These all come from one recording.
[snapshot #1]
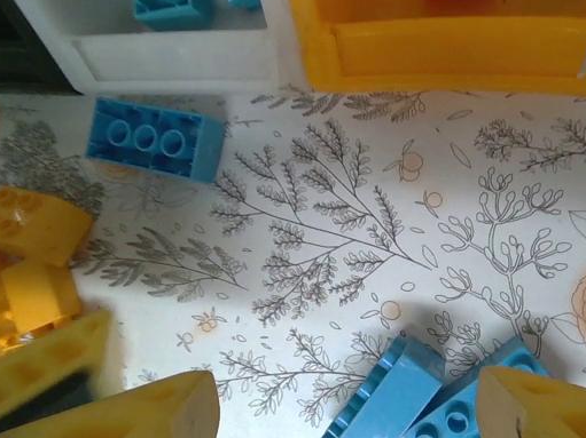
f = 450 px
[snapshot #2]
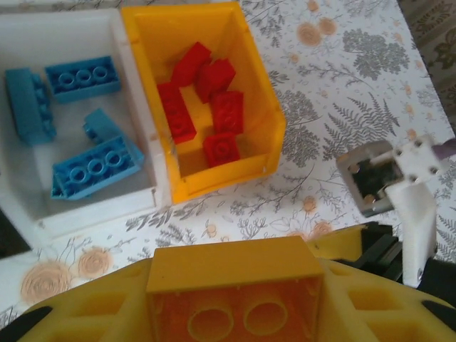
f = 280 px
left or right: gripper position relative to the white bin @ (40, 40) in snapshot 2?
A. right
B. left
A.
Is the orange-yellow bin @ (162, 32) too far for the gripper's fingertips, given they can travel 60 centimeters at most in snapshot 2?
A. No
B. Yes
A.
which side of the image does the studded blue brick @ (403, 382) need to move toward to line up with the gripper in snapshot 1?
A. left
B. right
A.
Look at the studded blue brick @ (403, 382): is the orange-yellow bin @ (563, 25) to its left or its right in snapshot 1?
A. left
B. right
B.
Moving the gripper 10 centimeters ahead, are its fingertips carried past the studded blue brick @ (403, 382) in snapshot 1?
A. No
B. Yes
B.
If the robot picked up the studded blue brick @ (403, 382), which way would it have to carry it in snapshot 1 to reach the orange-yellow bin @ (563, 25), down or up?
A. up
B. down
A.
